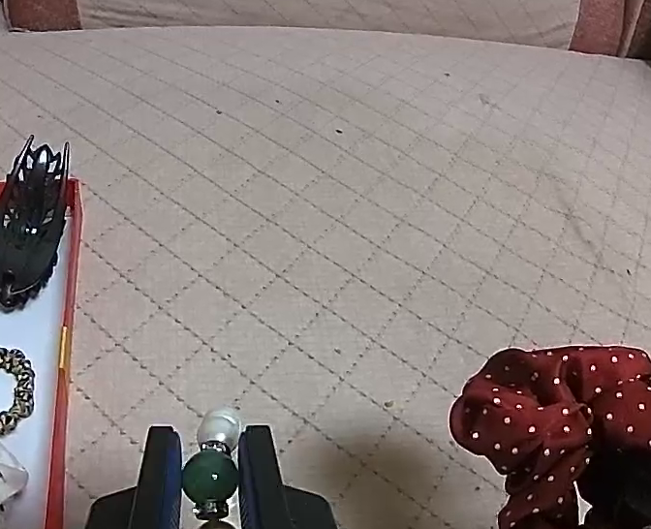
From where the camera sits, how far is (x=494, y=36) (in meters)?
0.688

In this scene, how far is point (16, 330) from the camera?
0.919ft

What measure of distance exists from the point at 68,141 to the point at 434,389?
0.315 metres

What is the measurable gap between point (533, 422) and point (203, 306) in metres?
0.209

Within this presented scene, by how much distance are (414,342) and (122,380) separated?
0.158 meters

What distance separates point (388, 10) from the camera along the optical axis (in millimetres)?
650

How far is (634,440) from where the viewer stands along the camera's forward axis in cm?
14.7

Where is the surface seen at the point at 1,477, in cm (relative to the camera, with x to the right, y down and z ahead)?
(-11.9, 8.0, 18.9)

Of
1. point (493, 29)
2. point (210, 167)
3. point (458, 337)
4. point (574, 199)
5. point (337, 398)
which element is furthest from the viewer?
point (493, 29)

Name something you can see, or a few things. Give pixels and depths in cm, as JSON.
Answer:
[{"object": "pink quilted cushion", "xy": [361, 184], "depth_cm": 42.3}, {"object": "red tray", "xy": [68, 341], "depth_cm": 27.3}]

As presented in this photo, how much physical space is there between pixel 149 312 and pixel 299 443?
0.363ft

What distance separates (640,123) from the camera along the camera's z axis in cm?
57.4

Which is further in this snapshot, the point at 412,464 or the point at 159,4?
the point at 159,4

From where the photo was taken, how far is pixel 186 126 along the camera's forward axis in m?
0.444

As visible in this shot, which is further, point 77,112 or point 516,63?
point 516,63

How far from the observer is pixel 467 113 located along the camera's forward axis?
1.698 ft

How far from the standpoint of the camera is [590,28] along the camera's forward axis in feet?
2.291

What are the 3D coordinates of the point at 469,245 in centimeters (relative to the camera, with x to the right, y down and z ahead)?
(9.7, -1.3, 39.5)
